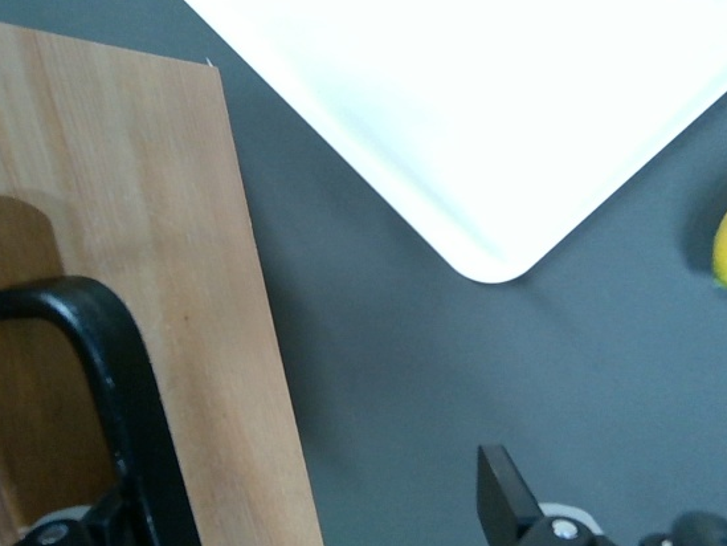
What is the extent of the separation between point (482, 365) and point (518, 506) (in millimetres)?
266

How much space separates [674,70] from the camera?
27.9 centimetres

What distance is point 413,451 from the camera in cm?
40.7

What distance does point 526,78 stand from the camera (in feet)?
1.012

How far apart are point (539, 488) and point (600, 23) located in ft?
1.014

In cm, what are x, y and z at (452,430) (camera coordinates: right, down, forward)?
(6.7, 12.0, 38.8)

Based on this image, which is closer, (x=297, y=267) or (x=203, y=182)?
(x=203, y=182)

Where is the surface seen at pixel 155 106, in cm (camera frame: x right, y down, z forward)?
(-7.5, -6.0, 18.2)

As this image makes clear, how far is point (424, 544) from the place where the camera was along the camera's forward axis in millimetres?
426

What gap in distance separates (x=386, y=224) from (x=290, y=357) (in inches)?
5.80

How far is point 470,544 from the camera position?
0.407 m

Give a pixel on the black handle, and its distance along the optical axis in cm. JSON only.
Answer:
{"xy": [111, 419], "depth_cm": 11.1}

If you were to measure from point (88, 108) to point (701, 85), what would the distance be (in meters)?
0.296

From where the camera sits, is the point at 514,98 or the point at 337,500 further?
the point at 337,500

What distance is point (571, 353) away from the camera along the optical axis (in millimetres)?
339

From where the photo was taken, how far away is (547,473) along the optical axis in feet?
1.202

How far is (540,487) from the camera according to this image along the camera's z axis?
0.371 m
